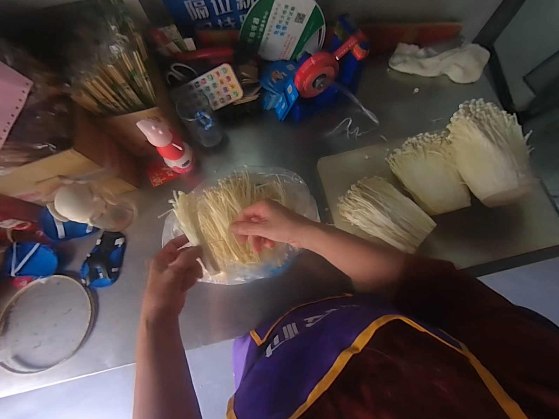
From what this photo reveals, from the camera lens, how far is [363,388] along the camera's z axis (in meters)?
0.222

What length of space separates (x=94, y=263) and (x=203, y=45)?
526 mm

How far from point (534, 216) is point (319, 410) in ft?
1.976

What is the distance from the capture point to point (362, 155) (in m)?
0.680

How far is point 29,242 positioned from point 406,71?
3.236 ft

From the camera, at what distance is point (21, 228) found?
0.560 m

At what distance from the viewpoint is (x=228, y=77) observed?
0.564 m

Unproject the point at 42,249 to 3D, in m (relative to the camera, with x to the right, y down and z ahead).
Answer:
(-0.525, 0.088, 0.578)

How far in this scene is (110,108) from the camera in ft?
1.599

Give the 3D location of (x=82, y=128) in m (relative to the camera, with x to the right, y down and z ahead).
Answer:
(-0.350, -0.144, 0.463)

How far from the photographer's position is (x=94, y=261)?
568mm

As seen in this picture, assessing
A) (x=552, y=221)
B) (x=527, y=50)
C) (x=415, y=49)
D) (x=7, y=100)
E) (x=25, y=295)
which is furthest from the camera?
(x=527, y=50)

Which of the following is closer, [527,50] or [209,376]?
[209,376]

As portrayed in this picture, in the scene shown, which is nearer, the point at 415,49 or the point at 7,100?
the point at 7,100

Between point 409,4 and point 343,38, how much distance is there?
19.8cm

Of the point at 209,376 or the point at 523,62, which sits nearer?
the point at 209,376

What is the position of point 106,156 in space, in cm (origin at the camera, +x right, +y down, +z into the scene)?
(-34.2, -10.5, 51.6)

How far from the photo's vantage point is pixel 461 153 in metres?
0.468

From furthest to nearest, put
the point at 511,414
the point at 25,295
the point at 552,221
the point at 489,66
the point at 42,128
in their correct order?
the point at 489,66 > the point at 25,295 > the point at 552,221 > the point at 42,128 > the point at 511,414

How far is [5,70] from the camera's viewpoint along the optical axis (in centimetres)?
35.5

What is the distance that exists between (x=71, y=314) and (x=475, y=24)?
117.2 centimetres

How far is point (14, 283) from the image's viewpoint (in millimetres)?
571

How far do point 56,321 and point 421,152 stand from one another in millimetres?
839
